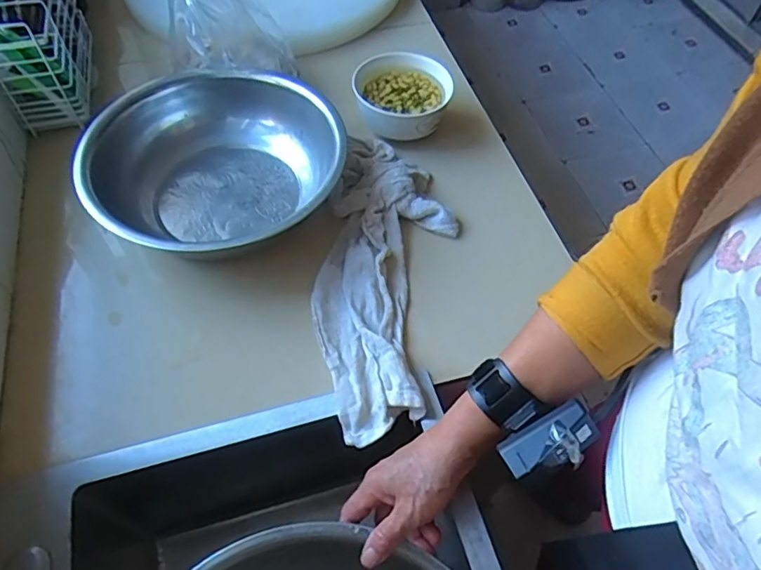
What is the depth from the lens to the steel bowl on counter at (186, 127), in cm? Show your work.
Opposite edges: (71, 163), (344, 163)
Actual span across the view ~ 31.5 cm
Apparent span = 344 - 71 = 273 px
Focal length ~ 550 px
Distance from the camera = focal length * actual span / apparent span = 550 * 31.5 / 273 = 63.5 cm
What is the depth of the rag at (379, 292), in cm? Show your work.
Opposite edges: (403, 159), (350, 447)
Actual span across the view ~ 31.5 cm
Apparent span = sqrt((403 - 350)**2 + (447 - 159)**2) = 293 px
Distance from the camera = focal length * actual span / apparent span = 550 * 31.5 / 293 = 59.1 cm
